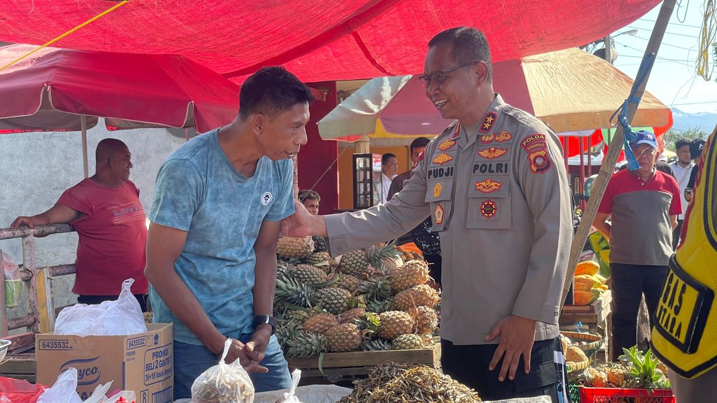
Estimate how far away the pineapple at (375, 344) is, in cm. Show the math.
Endpoints: (362, 345), (391, 344)
True size ≈ 21.2 cm
Size in the image = √((391 - 362)² + (345 - 344)²) = 29 px
Focal length ≈ 630 px
Depth = focal length × true size / size in the image = 630 × 21.2 / 29 = 460.6 cm
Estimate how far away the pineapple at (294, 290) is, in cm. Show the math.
Endpoints: (276, 286), (312, 295)
True size ≈ 30.5 cm
Size in the image = √((312 - 276)² + (295 - 286)²) = 37 px
Depth = focal length × true size / size in the image = 630 × 30.5 / 37 = 519.3 cm
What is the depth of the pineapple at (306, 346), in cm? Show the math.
Endpoints: (287, 344), (327, 345)
True size ≈ 27.7 cm
Size in the image = √((327 - 287)² + (345 - 344)²) = 40 px
Depth = focal length × true size / size in the image = 630 × 27.7 / 40 = 436.3 cm
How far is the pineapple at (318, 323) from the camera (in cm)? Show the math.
Endpoints: (306, 331), (334, 315)
True size ≈ 23.5 cm
Size in the image = √((334 - 306)² + (331 - 315)²) = 32 px
Depth = focal length × true size / size in the image = 630 × 23.5 / 32 = 462.7 cm
